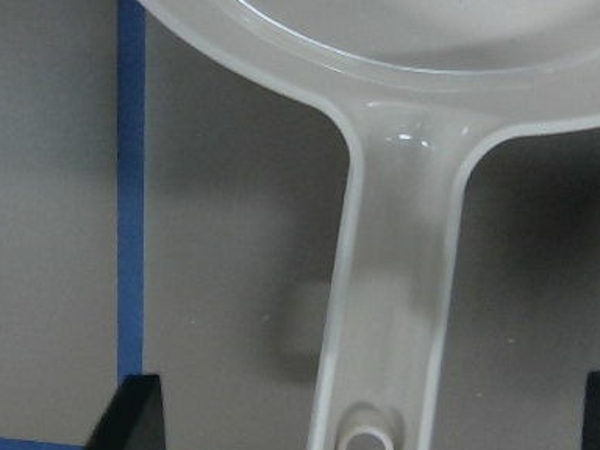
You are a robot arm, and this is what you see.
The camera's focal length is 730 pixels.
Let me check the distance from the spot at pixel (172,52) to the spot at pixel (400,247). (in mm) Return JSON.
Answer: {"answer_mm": 118}
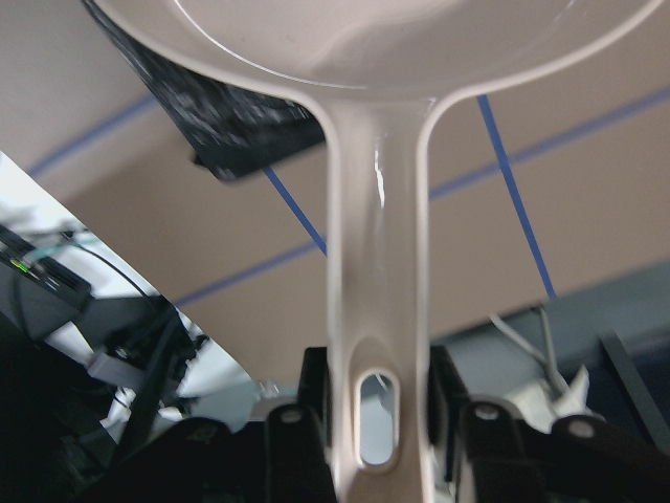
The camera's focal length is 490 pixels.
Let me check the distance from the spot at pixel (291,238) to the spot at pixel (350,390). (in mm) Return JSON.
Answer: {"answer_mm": 456}
